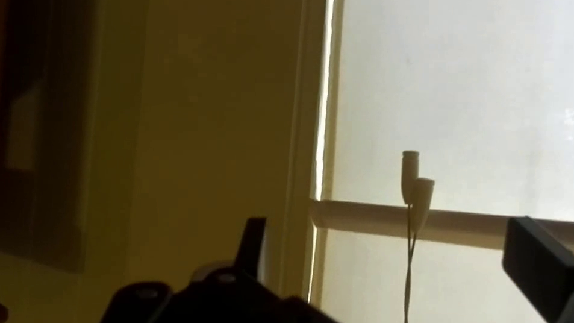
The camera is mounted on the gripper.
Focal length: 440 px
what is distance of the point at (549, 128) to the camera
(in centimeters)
24.4 cm.
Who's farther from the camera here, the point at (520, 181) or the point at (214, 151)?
The point at (214, 151).
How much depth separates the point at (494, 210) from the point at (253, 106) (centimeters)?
6.4 cm.
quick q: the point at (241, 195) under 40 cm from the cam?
Yes.
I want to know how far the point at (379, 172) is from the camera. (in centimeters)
28.8 cm.
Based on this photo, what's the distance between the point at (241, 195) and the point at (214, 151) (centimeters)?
4.0 cm.
